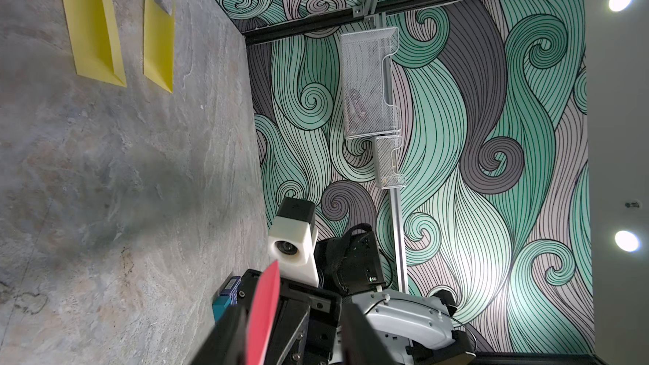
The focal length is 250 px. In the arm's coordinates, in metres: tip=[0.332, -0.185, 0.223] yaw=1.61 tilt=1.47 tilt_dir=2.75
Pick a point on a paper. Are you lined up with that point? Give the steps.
Paper: pixel (88, 3)
Going straight down, the gripper lands: left of the picture
Offset right in the picture ≈ -0.060 m (as if seen from straight overhead; perspective puts the point's pixel right of the landing spot)
Offset up in the picture ≈ 0.279 m
Picture right, in the arm's axes = (cos(yaw), sin(yaw)) = (cos(1.61), sin(1.61)) = (-0.039, 0.999)
Picture up, in the arm's axes = (-sin(yaw), cos(yaw)) = (-0.999, -0.039)
Move = offset right × picture right + offset up × picture up = -0.060 × (-0.039, 0.999) + 0.279 × (-0.999, -0.039) = (-0.276, -0.071) m
Goal = tip + move = (0.332, -0.185) + (-0.276, -0.071) = (0.056, -0.256) m
Distance to move = √((-0.276)² + (-0.071)²) = 0.285 m
Lined up (within 0.02 m)? 0.285 ≥ 0.02, so no
